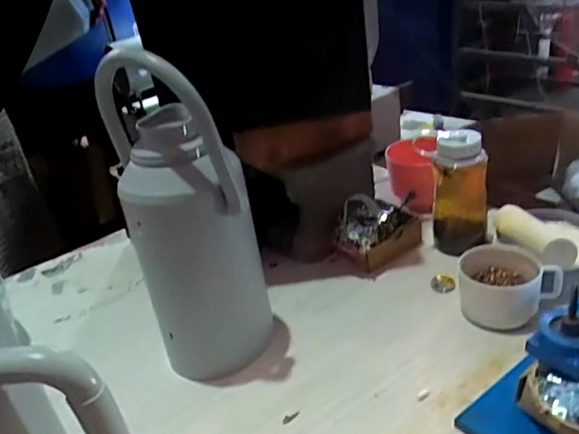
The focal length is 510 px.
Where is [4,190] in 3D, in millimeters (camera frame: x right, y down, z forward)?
(-718, -67, 1285)

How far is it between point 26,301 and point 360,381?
65.7cm

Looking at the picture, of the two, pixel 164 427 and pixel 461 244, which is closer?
pixel 164 427

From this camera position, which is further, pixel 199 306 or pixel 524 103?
pixel 524 103

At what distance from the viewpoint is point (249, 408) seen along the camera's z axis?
2.152 ft

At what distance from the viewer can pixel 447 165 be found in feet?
2.67

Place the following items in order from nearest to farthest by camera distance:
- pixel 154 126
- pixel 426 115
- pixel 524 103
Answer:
pixel 154 126
pixel 426 115
pixel 524 103

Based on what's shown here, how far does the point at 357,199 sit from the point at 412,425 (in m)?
0.38

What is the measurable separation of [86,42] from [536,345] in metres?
1.84

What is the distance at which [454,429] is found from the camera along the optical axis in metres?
0.58

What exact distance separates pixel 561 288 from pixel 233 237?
1.538 ft

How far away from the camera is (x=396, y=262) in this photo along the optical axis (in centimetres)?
87.3

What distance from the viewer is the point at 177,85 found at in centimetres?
52.4

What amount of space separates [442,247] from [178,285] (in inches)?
19.03

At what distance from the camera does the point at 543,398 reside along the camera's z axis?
546mm

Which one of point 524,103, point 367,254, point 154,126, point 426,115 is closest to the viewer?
point 154,126

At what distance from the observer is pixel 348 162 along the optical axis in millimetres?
884

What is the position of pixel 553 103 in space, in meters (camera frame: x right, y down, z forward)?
(1.191, -0.513, 2.297)

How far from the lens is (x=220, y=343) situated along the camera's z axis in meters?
0.69

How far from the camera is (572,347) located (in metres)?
0.42

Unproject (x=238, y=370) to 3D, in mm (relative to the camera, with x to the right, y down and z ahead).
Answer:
(-71, 213, 707)

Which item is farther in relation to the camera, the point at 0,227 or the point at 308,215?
the point at 0,227

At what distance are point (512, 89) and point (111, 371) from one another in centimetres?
202.8
